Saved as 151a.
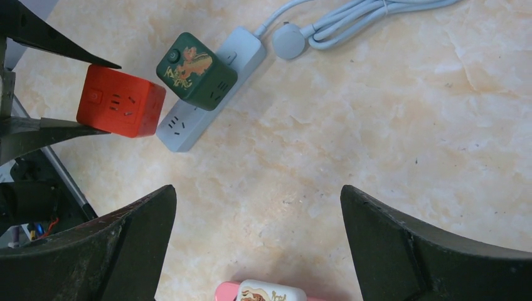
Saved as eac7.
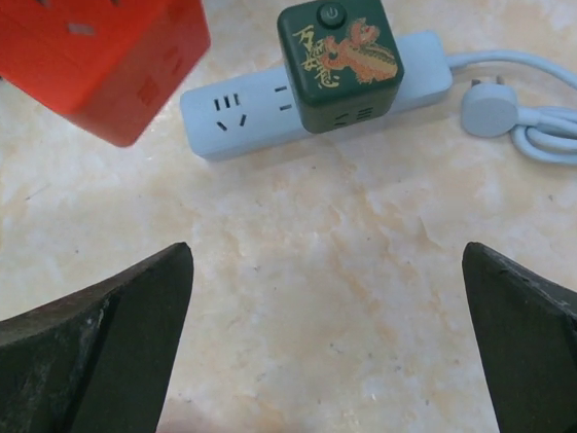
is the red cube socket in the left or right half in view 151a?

Left.

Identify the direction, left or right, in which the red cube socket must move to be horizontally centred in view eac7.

Right.

